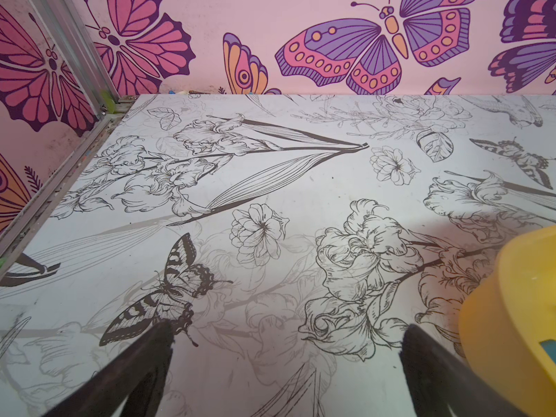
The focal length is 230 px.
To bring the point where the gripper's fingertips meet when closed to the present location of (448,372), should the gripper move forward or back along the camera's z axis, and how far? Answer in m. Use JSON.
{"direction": "back", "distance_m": 0.031}

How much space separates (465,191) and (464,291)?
11.3cm

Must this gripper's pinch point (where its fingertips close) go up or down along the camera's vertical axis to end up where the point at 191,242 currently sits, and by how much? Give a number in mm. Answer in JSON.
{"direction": "up", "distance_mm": 20}

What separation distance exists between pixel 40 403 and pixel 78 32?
0.458 m

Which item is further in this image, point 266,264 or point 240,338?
point 266,264

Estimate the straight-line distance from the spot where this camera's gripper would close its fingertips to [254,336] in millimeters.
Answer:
87

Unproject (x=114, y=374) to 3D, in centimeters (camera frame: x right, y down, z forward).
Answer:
(-4.7, 4.5, 7.1)

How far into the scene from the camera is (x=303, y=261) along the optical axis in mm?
202

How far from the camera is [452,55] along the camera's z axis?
0.349 metres

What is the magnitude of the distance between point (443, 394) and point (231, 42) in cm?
43.9

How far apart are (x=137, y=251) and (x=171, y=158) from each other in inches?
4.75

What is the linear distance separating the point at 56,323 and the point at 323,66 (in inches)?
16.74

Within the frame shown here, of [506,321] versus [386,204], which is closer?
[506,321]

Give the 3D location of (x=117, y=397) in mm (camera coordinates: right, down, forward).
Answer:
(-45, 50, 70)

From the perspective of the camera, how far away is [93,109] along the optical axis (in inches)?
16.92

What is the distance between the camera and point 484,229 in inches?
8.27

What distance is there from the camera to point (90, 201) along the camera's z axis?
25.9 cm

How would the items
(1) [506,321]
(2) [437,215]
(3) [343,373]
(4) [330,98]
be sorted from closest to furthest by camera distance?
(1) [506,321]
(3) [343,373]
(2) [437,215]
(4) [330,98]

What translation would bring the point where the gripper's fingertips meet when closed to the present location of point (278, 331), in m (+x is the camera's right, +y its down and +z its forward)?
(-0.006, 0.035, 0.076)

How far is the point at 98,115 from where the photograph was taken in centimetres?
43.4

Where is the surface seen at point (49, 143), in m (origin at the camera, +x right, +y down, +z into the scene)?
(-0.327, -0.087, 0.356)

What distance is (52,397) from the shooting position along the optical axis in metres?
0.157

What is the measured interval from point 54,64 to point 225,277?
415 mm

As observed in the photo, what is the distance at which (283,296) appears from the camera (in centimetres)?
18.6

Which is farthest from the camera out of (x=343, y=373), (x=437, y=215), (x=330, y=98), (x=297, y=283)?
(x=330, y=98)

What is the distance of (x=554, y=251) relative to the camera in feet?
0.477

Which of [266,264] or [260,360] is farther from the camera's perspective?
[266,264]
